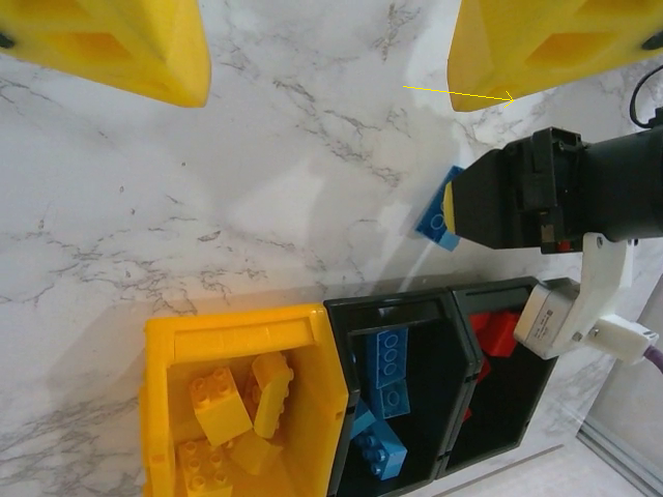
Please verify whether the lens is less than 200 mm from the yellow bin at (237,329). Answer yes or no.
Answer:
No.
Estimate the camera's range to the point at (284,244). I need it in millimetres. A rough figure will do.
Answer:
296 mm.
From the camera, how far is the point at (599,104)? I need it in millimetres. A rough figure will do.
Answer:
392 mm.
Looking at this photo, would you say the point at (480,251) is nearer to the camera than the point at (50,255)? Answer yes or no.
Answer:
No.
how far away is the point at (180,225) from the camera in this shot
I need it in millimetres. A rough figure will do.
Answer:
256 mm.
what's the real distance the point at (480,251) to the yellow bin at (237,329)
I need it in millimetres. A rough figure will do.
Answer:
252 mm.
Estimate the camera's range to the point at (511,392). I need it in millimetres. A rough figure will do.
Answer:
427 mm.
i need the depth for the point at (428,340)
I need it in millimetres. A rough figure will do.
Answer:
365 mm.
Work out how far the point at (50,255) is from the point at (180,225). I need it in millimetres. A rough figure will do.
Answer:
72 mm.
